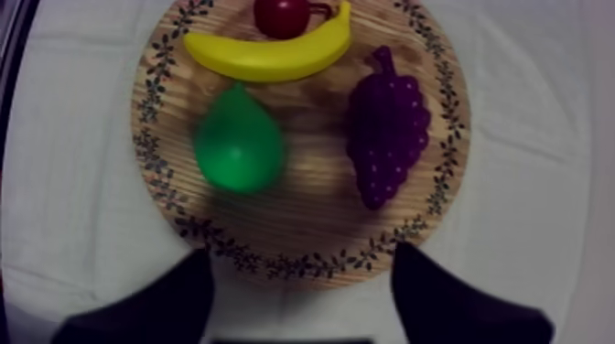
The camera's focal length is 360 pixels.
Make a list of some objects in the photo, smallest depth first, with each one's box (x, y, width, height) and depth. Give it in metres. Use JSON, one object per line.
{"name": "green toy pear", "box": [194, 82, 92, 111], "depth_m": 0.224}
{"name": "yellow toy banana", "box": [183, 0, 168, 82], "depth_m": 0.258}
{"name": "purple toy grapes", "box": [347, 46, 84, 164], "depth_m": 0.258}
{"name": "round wooden plate", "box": [132, 0, 338, 289], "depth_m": 0.288}

